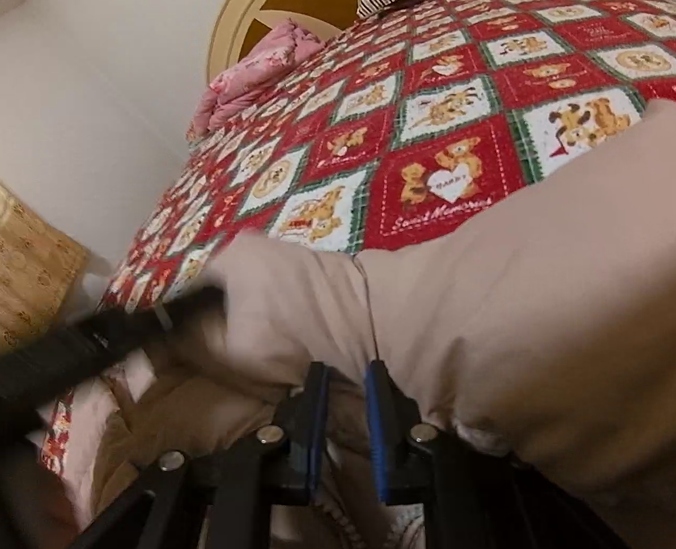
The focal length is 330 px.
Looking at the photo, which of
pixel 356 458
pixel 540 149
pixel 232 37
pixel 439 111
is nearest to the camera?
pixel 356 458

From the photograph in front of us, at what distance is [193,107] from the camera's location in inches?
59.76

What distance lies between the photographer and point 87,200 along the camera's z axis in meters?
1.32

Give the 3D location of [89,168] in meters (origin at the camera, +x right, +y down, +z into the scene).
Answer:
(-1.372, -0.606, 1.324)

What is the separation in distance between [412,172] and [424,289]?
0.260 ft

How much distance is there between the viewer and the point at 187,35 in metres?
1.16

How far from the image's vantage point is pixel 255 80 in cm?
89.3

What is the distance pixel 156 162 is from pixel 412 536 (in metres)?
2.13

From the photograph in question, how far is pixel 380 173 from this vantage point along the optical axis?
0.613 feet

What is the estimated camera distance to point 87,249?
1308 mm

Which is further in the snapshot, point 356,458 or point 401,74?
point 401,74

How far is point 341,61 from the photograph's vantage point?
533mm

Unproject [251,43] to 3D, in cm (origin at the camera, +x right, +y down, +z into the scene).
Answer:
(-39.1, -104.7, 115.2)

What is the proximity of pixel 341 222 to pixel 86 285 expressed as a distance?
1.71 metres

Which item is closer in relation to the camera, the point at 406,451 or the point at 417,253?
the point at 406,451

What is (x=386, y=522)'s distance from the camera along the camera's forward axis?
0.08 meters

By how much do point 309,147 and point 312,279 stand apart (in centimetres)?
19.0

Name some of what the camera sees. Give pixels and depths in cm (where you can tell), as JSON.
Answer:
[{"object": "coat", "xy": [566, 311]}, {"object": "yellow patterned curtain", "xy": [19, 268]}, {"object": "zipper", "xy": [354, 538], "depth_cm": 8.0}]
